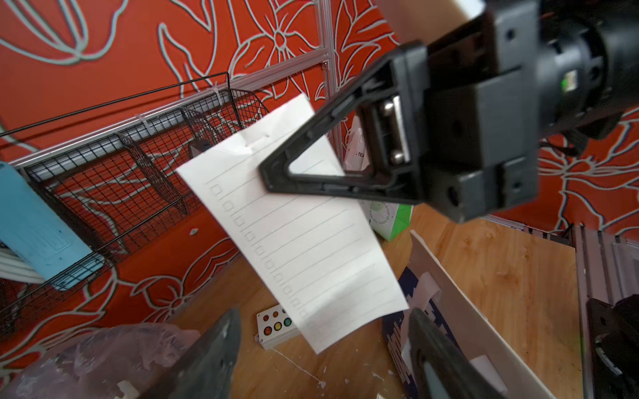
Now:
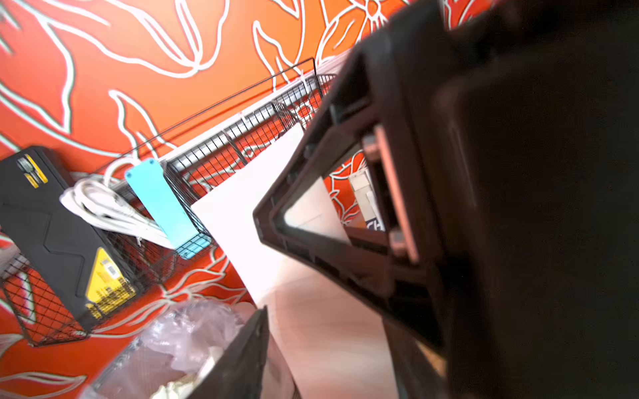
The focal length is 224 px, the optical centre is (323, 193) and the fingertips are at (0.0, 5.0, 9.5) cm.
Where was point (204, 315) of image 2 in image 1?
[112, 344]
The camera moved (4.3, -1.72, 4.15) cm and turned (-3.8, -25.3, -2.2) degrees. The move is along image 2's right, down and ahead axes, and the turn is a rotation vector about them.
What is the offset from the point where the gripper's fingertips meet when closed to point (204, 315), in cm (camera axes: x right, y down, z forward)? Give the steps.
In image 1: (112, 344)
Lens distortion: small
With the camera's turn undone = (112, 344) rotated by (3.8, 25.3, 2.2) degrees = (250, 287)
Shift in x = 250 - 204 = 46 px
Pixels from centre = 250 - 323 = -73 px
Depth = (focal length * move right - pixels from centre * move ahead) / shift = (224 * 4.3 - (-73) * 4.15) / 46 = (963.2 - (-302.95)) / 46 = 1266.15 / 46 = 27.5 cm
Right of the camera ≈ -14.5 cm
Down from the camera ≈ 14.0 cm
Offset = (right, down, depth) - fingertips = (-14.5, 14.0, 27.5) - (0.0, 5.0, 9.5) = (-14.5, 9.0, 18.0) cm
Between the fingers? no
